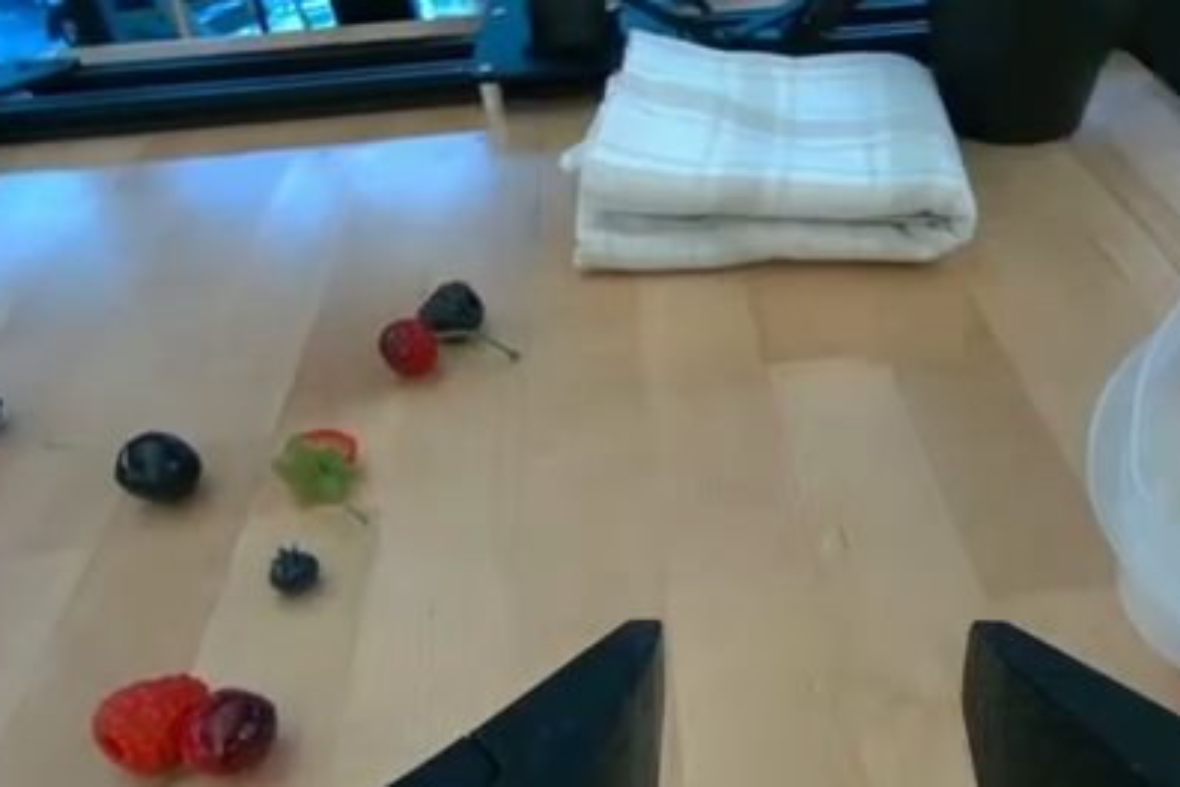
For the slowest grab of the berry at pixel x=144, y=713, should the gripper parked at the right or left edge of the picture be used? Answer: right
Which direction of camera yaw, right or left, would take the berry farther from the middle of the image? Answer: right
